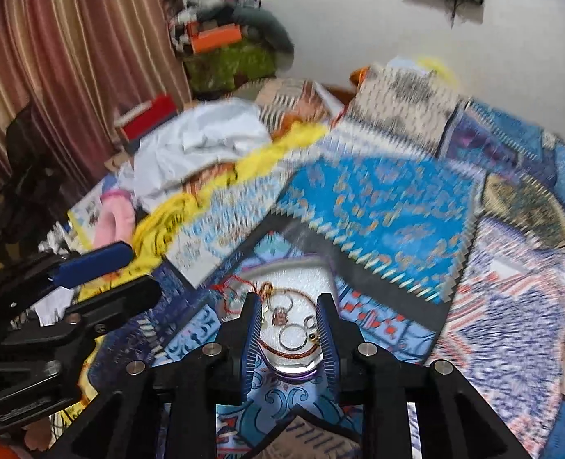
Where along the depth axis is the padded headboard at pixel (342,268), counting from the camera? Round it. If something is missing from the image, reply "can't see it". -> can't see it
Which of point (241,221) or the patchwork bedspread at pixel (396,214) is the shorter distance from the camera? If something is missing from the image, reply "can't see it". -> the patchwork bedspread at pixel (396,214)
